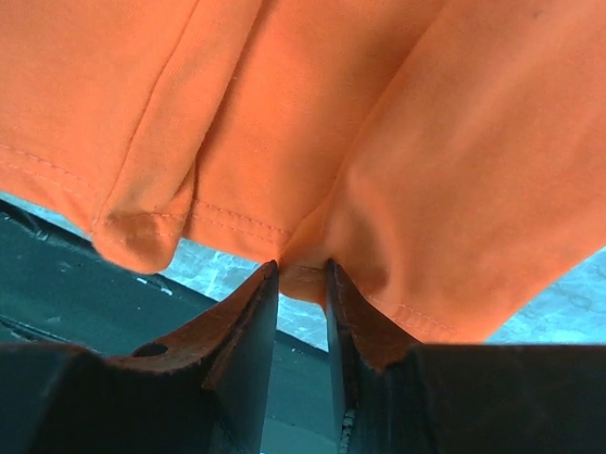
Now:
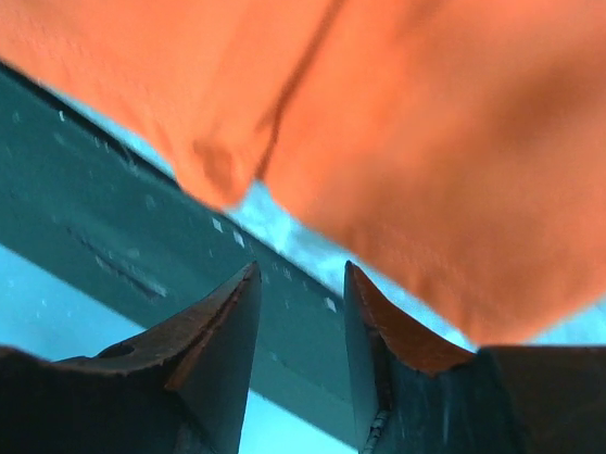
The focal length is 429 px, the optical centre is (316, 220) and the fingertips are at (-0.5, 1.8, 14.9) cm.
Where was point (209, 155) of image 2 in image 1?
[129, 222]
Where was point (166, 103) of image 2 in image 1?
[75, 175]
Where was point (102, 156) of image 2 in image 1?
[3, 229]
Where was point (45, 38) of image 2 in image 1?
out of view
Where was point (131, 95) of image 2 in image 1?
[36, 171]
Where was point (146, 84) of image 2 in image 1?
[50, 159]
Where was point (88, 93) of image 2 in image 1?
out of view
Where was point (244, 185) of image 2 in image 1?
[171, 246]
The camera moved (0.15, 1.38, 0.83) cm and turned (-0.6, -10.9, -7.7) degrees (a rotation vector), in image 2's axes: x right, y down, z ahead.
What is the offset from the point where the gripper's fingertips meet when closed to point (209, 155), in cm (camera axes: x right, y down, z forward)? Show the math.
Match in image 1: (129, 222)
Lens distortion: small
Without the rotation = (129, 222) rotated by (0.6, 10.9, 7.7) degrees = (221, 199)
Shift in y = 199 - 155 = 44 px
Pixels from centre = 199 - 220 = -21 px
Depth = (focal length * move down - pixels from centre * move ahead) / shift = (429 * 1.38 - (-21) * 0.83) / 44 = (592.02 - (-17.43)) / 44 = 609.45 / 44 = 13.9 cm
Right of the camera = (x - centre x) * depth / focal length = (209 - 316) * 13.9 / 429 = -3.5 cm
Down from the camera = (y - centre y) * depth / focal length = (155 - 220) * 13.9 / 429 = -2.1 cm
Offset = (right, down, depth) - fingertips = (-3.5, -2.1, 13.9) - (-0.5, 1.8, 14.9) = (-3.0, -3.9, -1.0) cm
Between the fingers? no
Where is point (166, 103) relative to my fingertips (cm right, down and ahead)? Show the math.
Match in image 1: (75, 175)
Lens distortion: small
Without the rotation = (75, 175) rotated by (0.6, 10.9, 7.7) degrees = (180, 150)
Shift in y = 150 - 103 = 47 px
Pixels from centre = 150 - 220 = -70 px
Depth = (focal length * move down - pixels from centre * move ahead) / shift = (429 * 1.38 - (-70) * 0.83) / 47 = (592.02 - (-58.1)) / 47 = 650.12 / 47 = 13.8 cm
Right of the camera = (x - centre x) * depth / focal length = (166 - 316) * 13.8 / 429 = -4.8 cm
Down from the camera = (y - centre y) * depth / focal length = (103 - 220) * 13.8 / 429 = -3.8 cm
Offset = (right, down, depth) - fingertips = (-4.8, -3.8, 13.8) - (-0.5, 1.8, 14.9) = (-4.3, -5.6, -1.1) cm
Between the fingers? no
